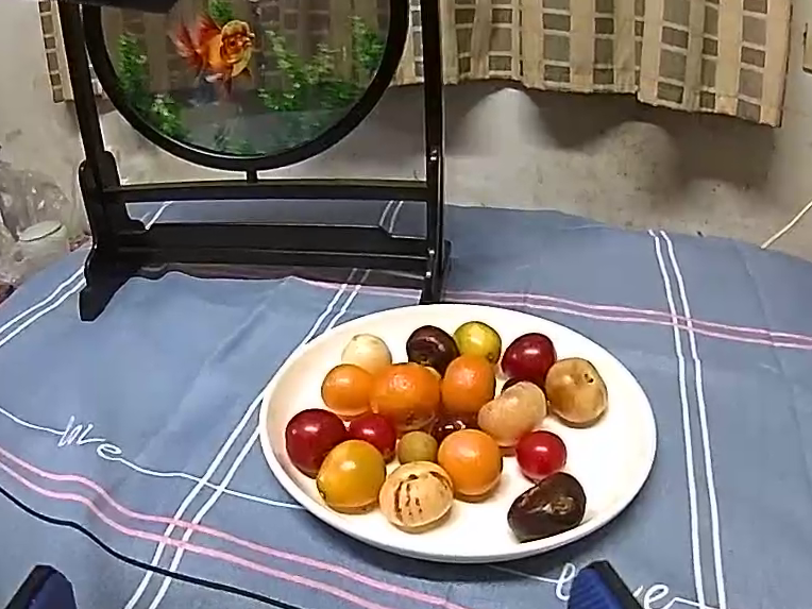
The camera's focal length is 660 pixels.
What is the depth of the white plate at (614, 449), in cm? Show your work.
True size ~ 25.3 cm
Edges: (262, 411), (654, 455)
Apparent size = sqrt((654 - 262)**2 + (455 - 411)**2) = 394 px
Depth = focal length * true size / apparent size = 660 * 25.3 / 394 = 42.4 cm
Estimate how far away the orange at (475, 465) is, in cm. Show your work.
True size ~ 4.0 cm
Edges: (454, 433), (491, 490)
Apparent size = sqrt((491 - 454)**2 + (490 - 433)**2) = 68 px
Depth = focal length * true size / apparent size = 660 * 4.0 / 68 = 38.8 cm
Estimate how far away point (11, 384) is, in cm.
53.4
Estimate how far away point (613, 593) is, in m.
0.100
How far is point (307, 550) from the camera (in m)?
0.370
